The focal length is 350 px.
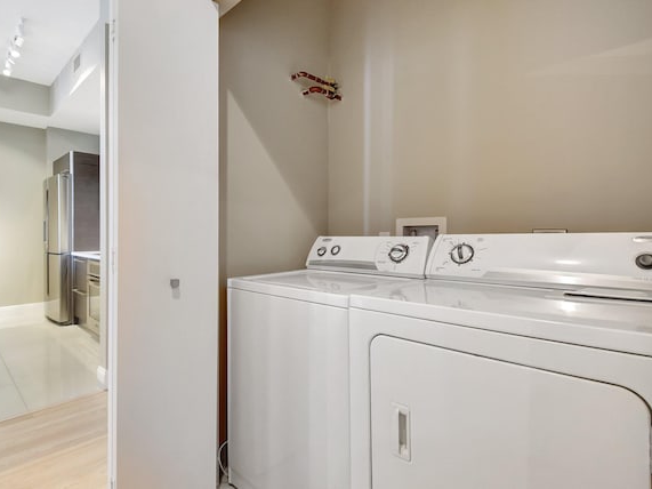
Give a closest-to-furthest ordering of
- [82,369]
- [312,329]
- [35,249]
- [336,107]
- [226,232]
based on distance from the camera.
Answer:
[312,329], [226,232], [336,107], [82,369], [35,249]

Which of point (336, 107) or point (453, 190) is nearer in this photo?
point (453, 190)

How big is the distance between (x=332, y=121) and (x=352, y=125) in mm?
145

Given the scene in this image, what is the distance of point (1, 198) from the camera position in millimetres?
4195

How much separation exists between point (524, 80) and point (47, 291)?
5449 mm

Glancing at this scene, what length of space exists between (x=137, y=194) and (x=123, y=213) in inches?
3.0

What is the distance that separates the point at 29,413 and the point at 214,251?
69.5 inches

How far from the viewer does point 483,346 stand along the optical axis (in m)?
0.74

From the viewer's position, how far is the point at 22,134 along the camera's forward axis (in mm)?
4331

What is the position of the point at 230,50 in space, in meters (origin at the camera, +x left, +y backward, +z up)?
(0.43, -1.54, 0.86)

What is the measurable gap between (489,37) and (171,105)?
4.43 feet

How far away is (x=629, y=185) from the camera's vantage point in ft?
4.09

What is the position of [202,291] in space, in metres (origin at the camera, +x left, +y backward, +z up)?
(0.47, -1.32, -0.18)

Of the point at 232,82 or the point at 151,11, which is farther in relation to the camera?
the point at 232,82

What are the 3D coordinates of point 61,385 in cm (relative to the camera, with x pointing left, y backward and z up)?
(187, -241, -100)

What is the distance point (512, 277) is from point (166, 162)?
1.23 m

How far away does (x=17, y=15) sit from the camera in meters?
2.63

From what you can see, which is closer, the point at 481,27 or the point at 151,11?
the point at 151,11

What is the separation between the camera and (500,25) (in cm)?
150

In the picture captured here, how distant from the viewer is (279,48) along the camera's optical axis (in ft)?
5.77

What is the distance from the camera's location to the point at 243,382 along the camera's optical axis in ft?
4.48

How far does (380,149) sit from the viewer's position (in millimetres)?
1880

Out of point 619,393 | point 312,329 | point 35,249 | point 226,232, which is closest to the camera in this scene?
point 619,393
